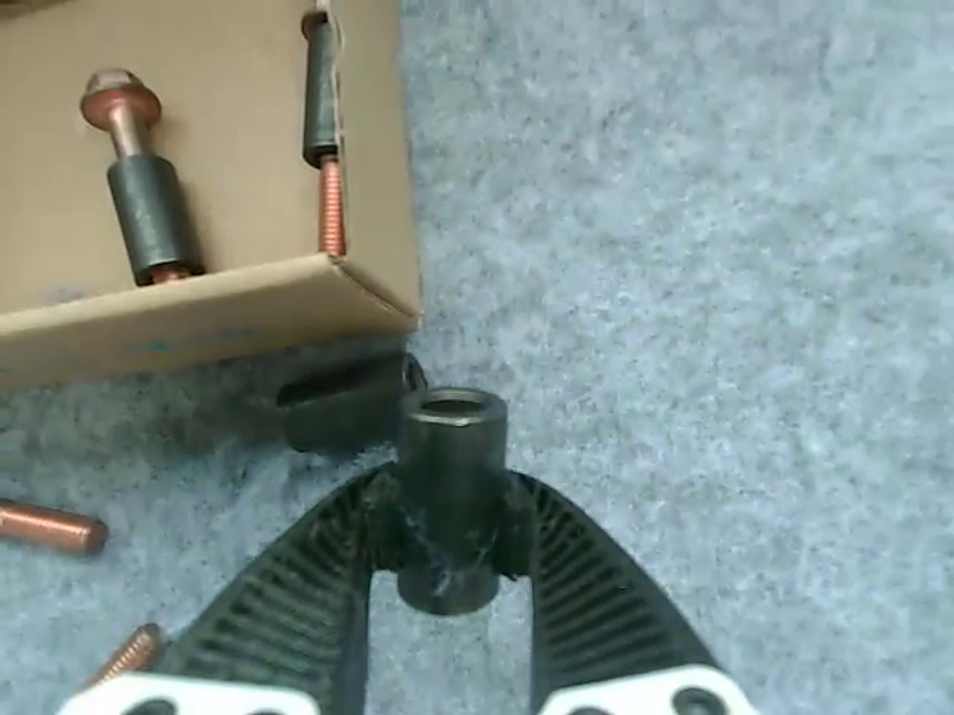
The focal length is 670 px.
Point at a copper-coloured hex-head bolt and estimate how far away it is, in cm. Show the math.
Location: (117, 105)
Edges: (93, 76), (148, 139)
Apparent size = sqrt((148 - 93)^2 + (139 - 76)^2) = 84 px
True size ≈ 2.4 cm
Distance = focal length * true size / apparent size = 670 * 2.4 / 84 = 19.1 cm
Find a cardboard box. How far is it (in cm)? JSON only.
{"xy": [224, 60], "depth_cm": 20.2}
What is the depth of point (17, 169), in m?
0.21
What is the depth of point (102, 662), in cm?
18.3
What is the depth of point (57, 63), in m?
0.22
